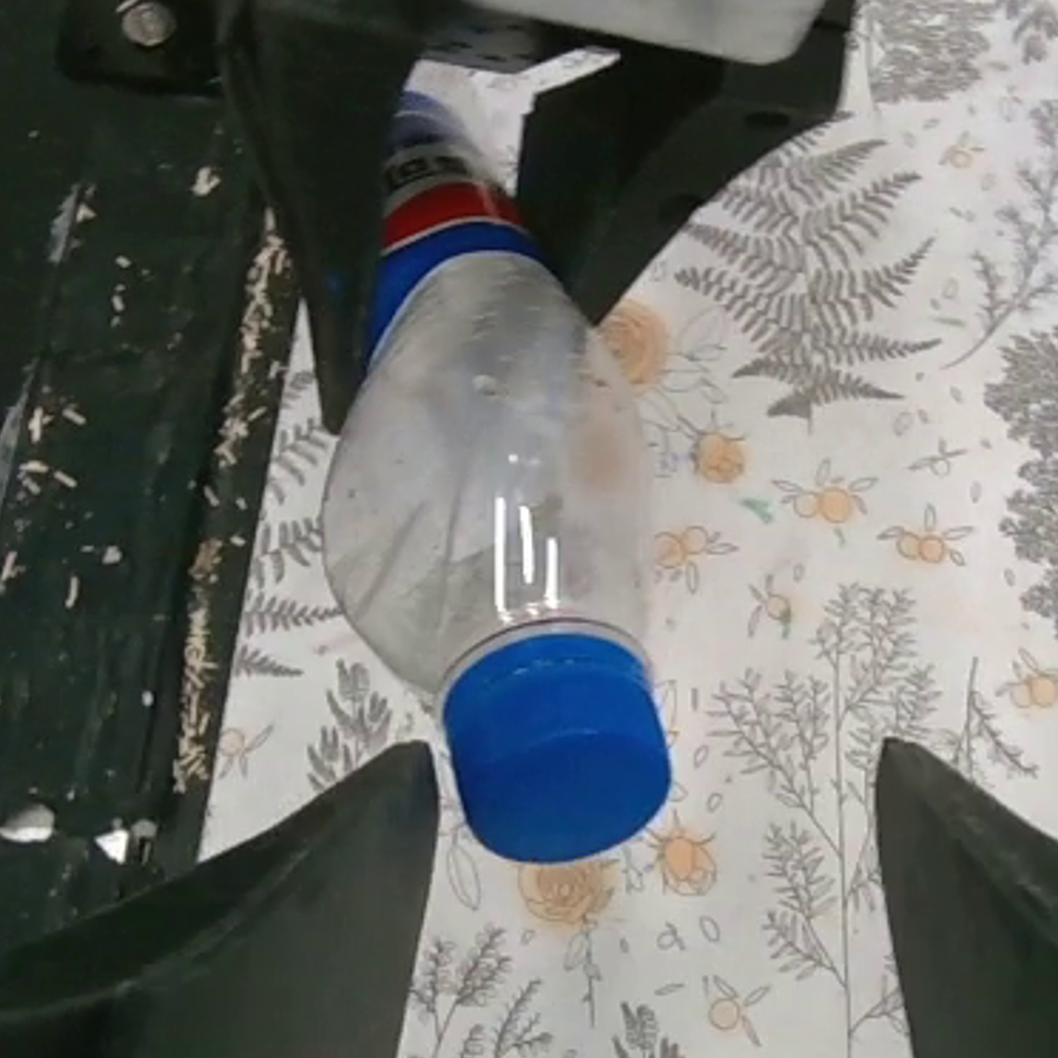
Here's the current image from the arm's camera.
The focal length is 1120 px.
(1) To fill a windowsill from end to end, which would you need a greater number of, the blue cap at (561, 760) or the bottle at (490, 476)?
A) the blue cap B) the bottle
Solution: A)
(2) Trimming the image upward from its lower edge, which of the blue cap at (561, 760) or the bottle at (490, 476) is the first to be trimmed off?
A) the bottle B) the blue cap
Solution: B)
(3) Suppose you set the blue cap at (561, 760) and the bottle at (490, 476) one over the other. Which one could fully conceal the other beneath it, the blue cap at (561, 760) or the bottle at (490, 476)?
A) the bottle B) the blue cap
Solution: A)
